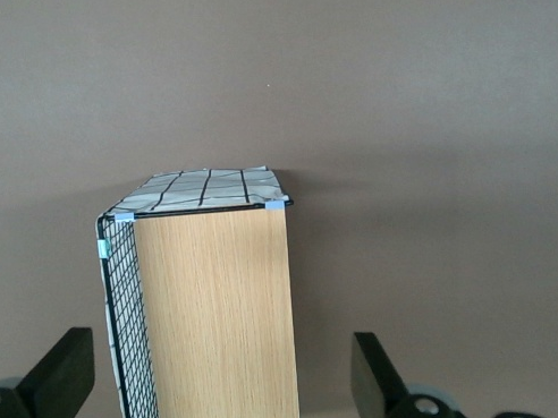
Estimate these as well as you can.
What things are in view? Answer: Box-like object with mesh, light blue tape, black gripper fingers
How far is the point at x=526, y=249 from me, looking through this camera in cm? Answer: Estimated at 60.0 centimeters.
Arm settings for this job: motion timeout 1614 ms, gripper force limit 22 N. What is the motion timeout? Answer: 1614 ms
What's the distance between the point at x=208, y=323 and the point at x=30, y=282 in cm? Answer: About 29.4 centimeters.
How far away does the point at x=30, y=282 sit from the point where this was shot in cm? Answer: 54.7 centimeters.
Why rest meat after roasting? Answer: Resting lets the juices settle so the meat stays moist when cut.
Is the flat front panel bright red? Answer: No, the front panel is a light wood colour.
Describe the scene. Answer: A box-like object with a pale wood-grain panel, a black mesh side and a whitish top with dark lines stands against a plain grey-brown background. Small pieces of light blue tape are stuck along its edges. Dark gripper parts show at the lower left and lower right.
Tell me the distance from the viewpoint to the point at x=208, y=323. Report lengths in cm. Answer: Somewhere near 40.0 centimeters.
